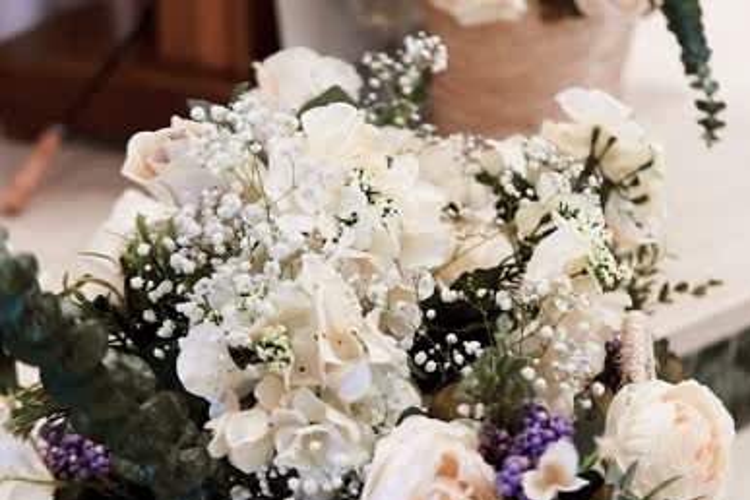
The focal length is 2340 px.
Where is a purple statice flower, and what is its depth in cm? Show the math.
Pixel: (72, 456)
Endpoints: (41, 438), (109, 471)
Apparent size = √((109 - 41)² + (471 - 438)²) = 76 px
True size ≈ 4.4 cm
Depth = focal length × true size / apparent size = 2340 × 4.4 / 76 = 135.5 cm
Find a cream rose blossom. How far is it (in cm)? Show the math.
Pixel: (303, 76)
Endpoints: (256, 78), (357, 76)
Apparent size = √((357 - 256)² + (78 - 76)²) = 101 px
True size ≈ 6.9 cm
Depth = focal length × true size / apparent size = 2340 × 6.9 / 101 = 159.9 cm
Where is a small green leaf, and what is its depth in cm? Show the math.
Pixel: (328, 99)
Endpoints: (299, 111), (349, 95)
Apparent size = √((349 - 299)² + (111 - 95)²) = 52 px
True size ≈ 3.5 cm
Depth = focal length × true size / apparent size = 2340 × 3.5 / 52 = 157.5 cm
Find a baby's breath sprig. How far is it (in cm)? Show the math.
Pixel: (402, 80)
Endpoints: (373, 123), (433, 35)
Apparent size = √((433 - 373)² + (123 - 35)²) = 107 px
True size ≈ 7.6 cm
Depth = focal length × true size / apparent size = 2340 × 7.6 / 107 = 166.2 cm
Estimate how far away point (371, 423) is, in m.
1.311
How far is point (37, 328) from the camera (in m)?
1.179
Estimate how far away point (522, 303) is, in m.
1.365
